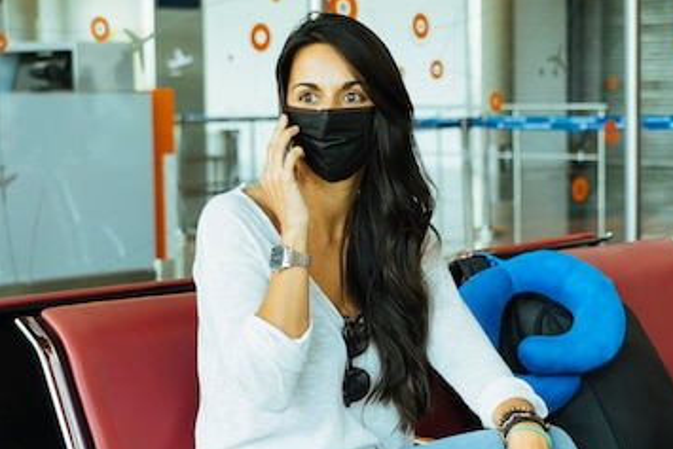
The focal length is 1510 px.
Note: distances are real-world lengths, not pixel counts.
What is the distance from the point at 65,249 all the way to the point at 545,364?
7.62ft

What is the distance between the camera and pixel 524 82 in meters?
5.36

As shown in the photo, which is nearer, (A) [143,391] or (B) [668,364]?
(A) [143,391]

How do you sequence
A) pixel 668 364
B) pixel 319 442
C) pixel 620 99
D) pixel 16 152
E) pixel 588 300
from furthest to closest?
pixel 620 99 > pixel 16 152 > pixel 668 364 > pixel 588 300 > pixel 319 442

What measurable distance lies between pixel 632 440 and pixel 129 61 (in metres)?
2.41

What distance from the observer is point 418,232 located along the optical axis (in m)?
2.45

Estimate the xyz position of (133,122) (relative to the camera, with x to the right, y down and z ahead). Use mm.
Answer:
(-623, -315, 4705)

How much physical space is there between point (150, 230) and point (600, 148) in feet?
5.90

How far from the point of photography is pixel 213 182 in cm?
479

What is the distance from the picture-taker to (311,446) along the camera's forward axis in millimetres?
2198

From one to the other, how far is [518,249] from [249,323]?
1215mm

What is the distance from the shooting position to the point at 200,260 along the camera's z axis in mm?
2280

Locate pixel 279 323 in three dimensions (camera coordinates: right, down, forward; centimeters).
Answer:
(-8, 14, 213)

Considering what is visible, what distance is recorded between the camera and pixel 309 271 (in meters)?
2.33

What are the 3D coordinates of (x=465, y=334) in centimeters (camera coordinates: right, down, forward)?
(21, 18, 245)

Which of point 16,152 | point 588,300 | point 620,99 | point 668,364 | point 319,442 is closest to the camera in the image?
point 319,442

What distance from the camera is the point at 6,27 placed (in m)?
4.45

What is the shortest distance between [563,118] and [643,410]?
2920mm

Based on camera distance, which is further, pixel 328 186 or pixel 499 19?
pixel 499 19

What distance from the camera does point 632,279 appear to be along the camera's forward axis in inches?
131

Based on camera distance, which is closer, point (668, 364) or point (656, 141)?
point (668, 364)

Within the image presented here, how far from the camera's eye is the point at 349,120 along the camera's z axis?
2332 millimetres

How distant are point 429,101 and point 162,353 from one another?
2.67 meters
